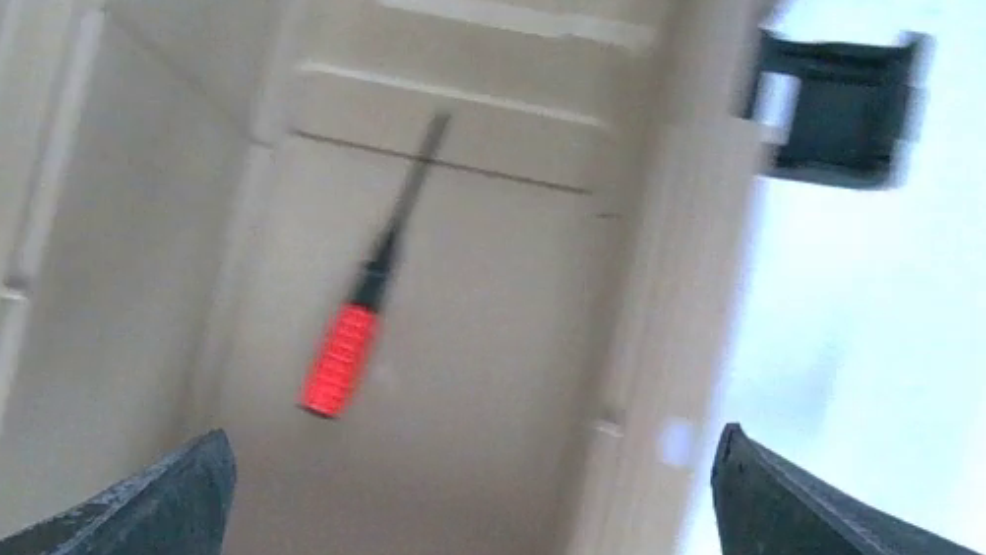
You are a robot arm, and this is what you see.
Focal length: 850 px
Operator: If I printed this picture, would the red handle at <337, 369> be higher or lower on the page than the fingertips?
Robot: higher
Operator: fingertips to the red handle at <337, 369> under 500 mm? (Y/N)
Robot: Y
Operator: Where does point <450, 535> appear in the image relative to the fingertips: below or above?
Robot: below
